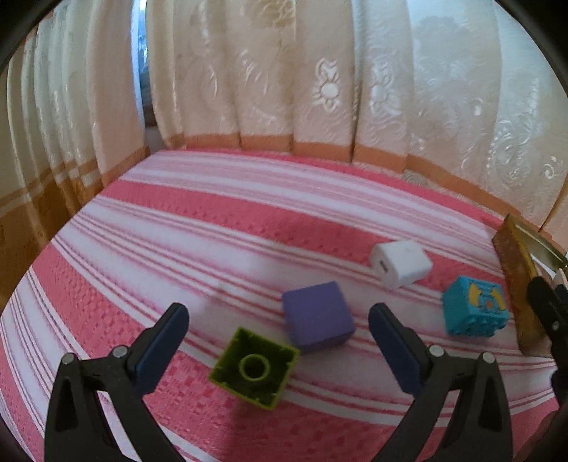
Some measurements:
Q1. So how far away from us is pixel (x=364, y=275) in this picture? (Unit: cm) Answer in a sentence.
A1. In this image, the depth of pixel (x=364, y=275) is roughly 17.0 centimetres.

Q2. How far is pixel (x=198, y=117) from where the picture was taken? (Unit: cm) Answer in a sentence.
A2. The distance from the camera to pixel (x=198, y=117) comes out to 32.9 centimetres.

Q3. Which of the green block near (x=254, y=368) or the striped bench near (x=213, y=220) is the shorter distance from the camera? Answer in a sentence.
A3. Of the green block near (x=254, y=368) and the striped bench near (x=213, y=220), the shallower in depth is the green block.

